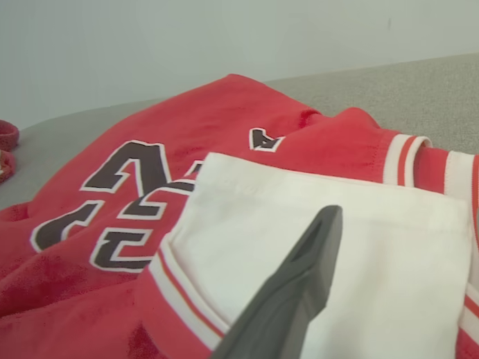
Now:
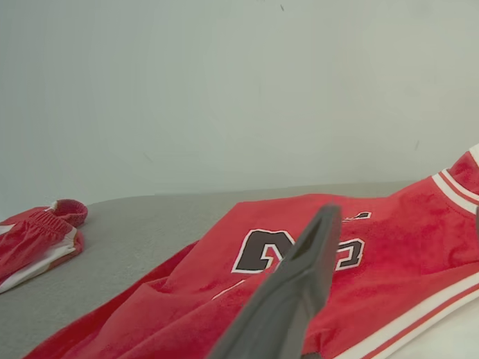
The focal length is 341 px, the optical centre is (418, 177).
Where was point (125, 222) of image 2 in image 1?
[60, 137]
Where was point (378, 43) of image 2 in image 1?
out of view
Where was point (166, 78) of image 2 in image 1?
out of view
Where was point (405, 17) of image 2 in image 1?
out of view
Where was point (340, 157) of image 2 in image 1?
[301, 48]
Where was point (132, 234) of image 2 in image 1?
[66, 149]
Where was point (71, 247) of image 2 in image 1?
out of view
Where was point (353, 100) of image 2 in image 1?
out of view
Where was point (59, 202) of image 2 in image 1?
out of view
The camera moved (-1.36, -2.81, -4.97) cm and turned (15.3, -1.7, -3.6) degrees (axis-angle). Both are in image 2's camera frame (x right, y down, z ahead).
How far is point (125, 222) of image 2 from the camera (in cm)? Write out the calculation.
Match in image 1: (60, 137)
Lens distortion: too large to triangulate
Depth ~ 43.3 cm
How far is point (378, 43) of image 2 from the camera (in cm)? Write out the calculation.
Match in image 1: out of view, so can't triangulate
Depth ~ 51.8 cm
